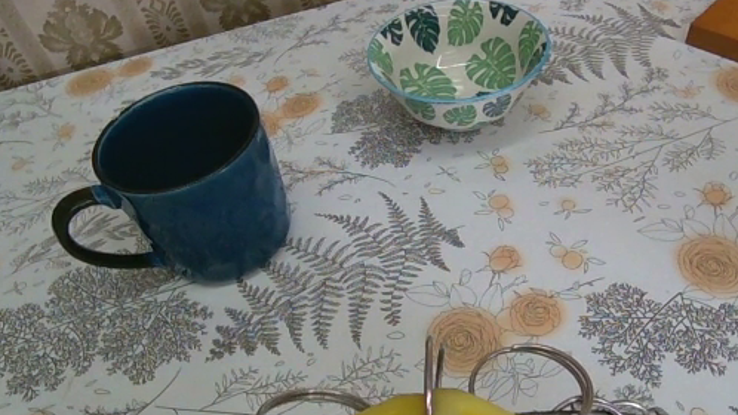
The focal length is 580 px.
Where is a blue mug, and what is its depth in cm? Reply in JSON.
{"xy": [185, 163], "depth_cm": 34.8}
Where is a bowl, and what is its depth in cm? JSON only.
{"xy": [460, 60], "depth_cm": 44.2}
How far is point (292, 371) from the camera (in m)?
0.302
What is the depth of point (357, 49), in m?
0.497
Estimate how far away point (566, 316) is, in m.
0.309
